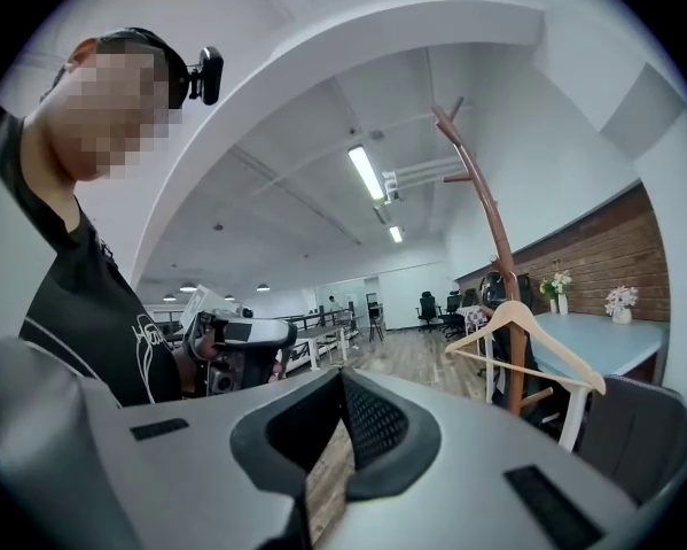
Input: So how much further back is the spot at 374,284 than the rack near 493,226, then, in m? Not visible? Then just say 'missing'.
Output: The spot at 374,284 sits 5.55 m further back.
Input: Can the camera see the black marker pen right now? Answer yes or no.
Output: no
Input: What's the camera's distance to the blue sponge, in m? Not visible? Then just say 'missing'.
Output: missing
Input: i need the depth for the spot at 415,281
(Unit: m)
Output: It's 5.41 m away.
